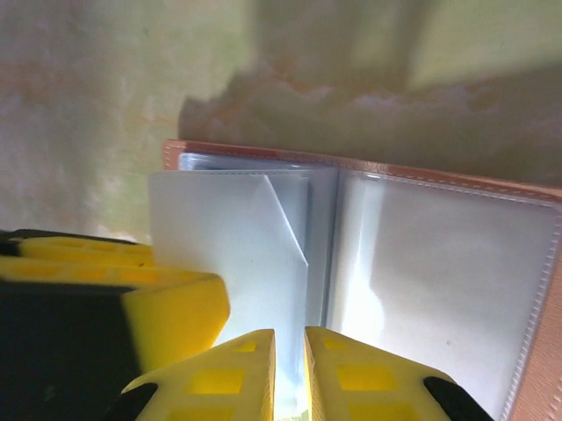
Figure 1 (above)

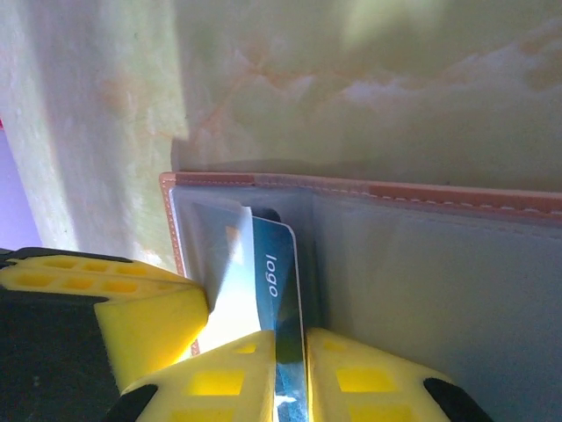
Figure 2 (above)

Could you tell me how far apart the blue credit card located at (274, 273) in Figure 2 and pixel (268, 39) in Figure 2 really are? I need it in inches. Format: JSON {"result_in": 2.4}
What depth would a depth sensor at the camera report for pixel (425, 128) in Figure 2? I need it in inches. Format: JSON {"result_in": 2.6}
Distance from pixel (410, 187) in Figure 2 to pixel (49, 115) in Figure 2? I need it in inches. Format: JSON {"result_in": 11.4}
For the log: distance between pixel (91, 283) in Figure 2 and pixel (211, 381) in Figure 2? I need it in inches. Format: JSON {"result_in": 2.5}
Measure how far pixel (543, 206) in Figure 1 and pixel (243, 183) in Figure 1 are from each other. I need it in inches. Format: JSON {"result_in": 3.2}
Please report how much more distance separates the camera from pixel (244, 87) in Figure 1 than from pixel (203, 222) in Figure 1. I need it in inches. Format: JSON {"result_in": 1.1}
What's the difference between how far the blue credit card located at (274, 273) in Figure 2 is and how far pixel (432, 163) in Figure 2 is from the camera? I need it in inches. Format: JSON {"result_in": 0.9}
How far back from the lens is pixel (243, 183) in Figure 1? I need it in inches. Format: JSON {"result_in": 4.1}
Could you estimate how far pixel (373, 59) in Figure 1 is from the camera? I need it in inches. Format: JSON {"result_in": 4.3}
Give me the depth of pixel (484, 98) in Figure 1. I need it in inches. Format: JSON {"result_in": 3.8}
